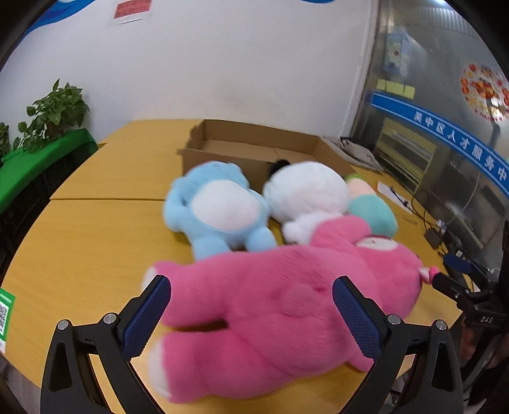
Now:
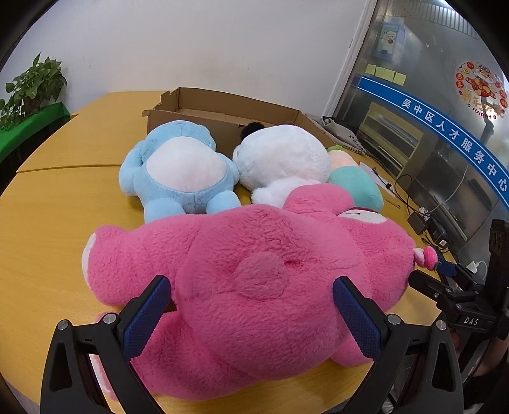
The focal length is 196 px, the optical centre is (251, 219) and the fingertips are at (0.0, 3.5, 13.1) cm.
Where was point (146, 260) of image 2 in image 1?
[207, 291]
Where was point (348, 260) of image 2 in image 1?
[362, 283]
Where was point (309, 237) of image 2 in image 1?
[332, 269]
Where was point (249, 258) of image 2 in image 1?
[290, 288]
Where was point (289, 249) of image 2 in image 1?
[317, 280]
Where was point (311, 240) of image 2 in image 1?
[334, 271]
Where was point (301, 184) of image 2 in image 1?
[324, 217]
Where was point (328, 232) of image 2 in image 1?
[347, 262]
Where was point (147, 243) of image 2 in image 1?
[206, 278]
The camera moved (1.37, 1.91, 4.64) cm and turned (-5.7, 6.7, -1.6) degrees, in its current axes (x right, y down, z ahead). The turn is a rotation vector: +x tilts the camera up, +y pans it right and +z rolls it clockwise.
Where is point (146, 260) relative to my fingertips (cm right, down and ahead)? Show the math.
Same point in image 1: (207, 291)
Lens distortion: too large to triangulate
Depth by eye ≈ 12.2 cm
Right of the camera ≈ -7.4 cm
Down from the camera ≈ 2.9 cm
From the fingertips = (right, down, depth) - fingertips = (-7.4, 2.9, 12.2) - (0.0, 3.5, 13.1) = (-7.4, -0.6, -0.9) cm
Is that point where the fingertips would close? no
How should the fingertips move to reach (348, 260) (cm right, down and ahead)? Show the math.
Same point in image 1: (362, 283)
Lens distortion: too large to triangulate
Depth by eye ≈ 12.7 cm
Right of the camera ≈ 7.0 cm
Down from the camera ≈ 3.0 cm
From the fingertips = (right, down, depth) - fingertips = (7.0, 3.0, 12.7) - (0.0, 3.5, 13.1) = (7.0, -0.5, -0.4) cm
Is that point where the fingertips would close? no
